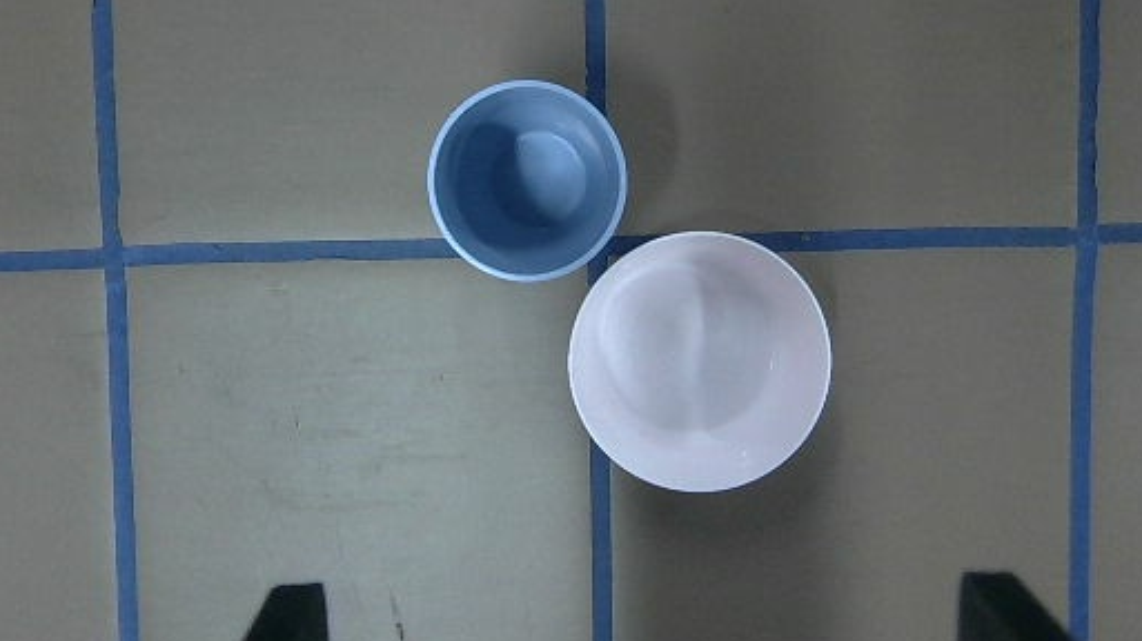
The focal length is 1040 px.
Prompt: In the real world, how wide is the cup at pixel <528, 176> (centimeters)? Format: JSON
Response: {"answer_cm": 9.0}

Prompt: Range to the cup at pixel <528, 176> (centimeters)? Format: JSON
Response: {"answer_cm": 51.2}

